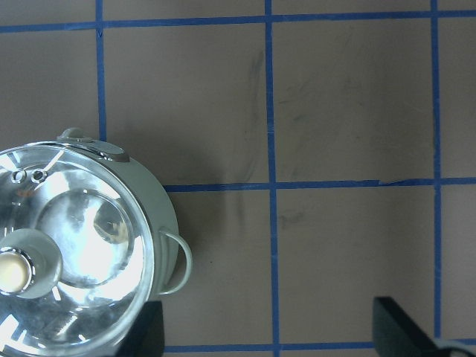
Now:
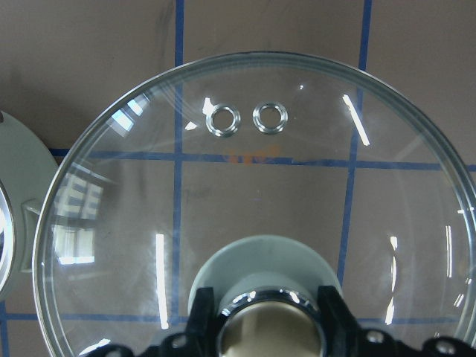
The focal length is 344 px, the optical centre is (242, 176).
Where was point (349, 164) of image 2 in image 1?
[434, 182]
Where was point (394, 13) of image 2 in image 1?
[459, 43]
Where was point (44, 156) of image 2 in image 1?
[161, 192]
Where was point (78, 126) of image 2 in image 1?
[183, 164]
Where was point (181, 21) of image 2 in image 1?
[271, 67]
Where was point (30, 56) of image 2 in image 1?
[142, 107]
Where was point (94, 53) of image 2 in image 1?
[197, 101]
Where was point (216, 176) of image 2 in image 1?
[309, 201]
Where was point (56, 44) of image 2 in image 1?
[164, 96]
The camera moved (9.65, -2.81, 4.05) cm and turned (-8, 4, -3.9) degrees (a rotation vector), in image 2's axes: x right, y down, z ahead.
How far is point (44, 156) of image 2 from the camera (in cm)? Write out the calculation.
Same point in image 1: (161, 192)
Lens distortion: small
With the camera's turn undone = (161, 192) rotated by (8, -4, 3.9) degrees = (135, 137)
Parallax in x = 135 - 44 = 91 px
Pixels from centre = 135 - 242 = -107 px
Depth = (focal length * move right - pixels from centre * move ahead) / parallax = (344 * 9.65 - (-107) * 4.05) / 91 = (3319.6 - (-433.35)) / 91 = 3752.95 / 91 = 41.2 cm
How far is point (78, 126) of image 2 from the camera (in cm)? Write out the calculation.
Same point in image 1: (183, 164)
Lens distortion: small
With the camera's turn undone = (183, 164) rotated by (8, -4, 3.9) degrees = (159, 110)
Parallax in x = 159 - 78 = 81 px
Pixels from centre = 159 - 242 = -83 px
Depth = (focal length * move right - pixels from centre * move ahead) / parallax = (344 * 9.65 - (-83) * 4.05) / 81 = (3319.6 - (-336.15)) / 81 = 3655.75 / 81 = 45.1 cm
